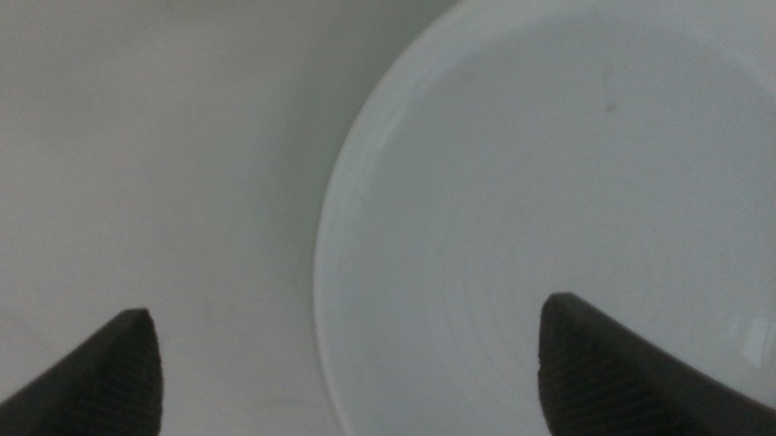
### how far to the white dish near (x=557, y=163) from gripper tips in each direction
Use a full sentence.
Reaching the white dish means the fingers travel 66mm right, 10mm up and 85mm forward.

